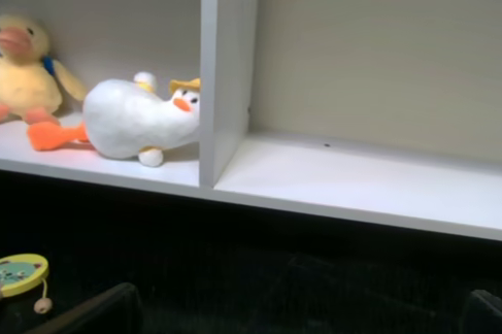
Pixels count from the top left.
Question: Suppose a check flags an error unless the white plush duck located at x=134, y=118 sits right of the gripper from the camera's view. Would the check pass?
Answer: no

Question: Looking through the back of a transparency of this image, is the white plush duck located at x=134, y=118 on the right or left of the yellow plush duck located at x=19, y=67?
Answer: left

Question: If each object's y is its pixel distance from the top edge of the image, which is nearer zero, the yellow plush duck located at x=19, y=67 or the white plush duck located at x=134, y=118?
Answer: the yellow plush duck

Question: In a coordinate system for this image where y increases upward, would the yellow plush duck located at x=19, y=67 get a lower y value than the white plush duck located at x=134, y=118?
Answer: no

